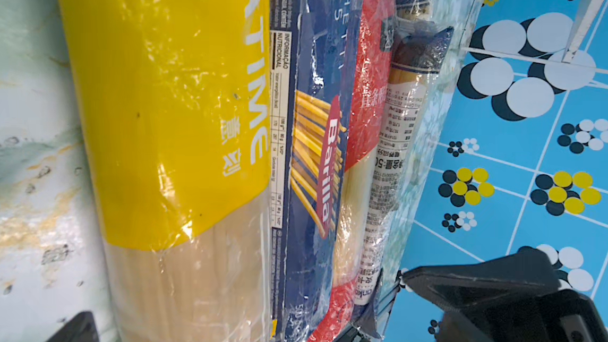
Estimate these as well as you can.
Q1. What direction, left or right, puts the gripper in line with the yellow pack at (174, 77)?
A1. left

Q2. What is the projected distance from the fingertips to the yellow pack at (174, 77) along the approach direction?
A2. 4.2 centimetres

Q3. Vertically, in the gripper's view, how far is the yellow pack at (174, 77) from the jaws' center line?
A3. up by 5.1 centimetres

